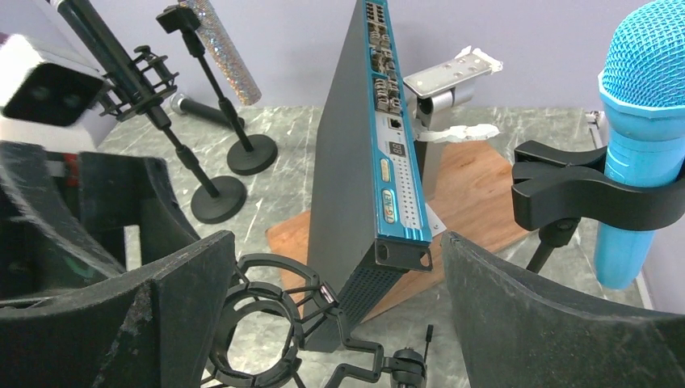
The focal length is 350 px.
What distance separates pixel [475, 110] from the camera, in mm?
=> Estimated at 731 mm.
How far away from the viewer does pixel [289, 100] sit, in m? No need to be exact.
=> Estimated at 0.83 m.
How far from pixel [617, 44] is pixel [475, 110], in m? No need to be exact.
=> About 0.60 m, straight-line.
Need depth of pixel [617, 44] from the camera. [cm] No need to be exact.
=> Maybe 16 cm.
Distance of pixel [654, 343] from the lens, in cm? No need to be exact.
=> Maybe 5 cm.
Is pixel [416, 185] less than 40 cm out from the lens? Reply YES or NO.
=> YES
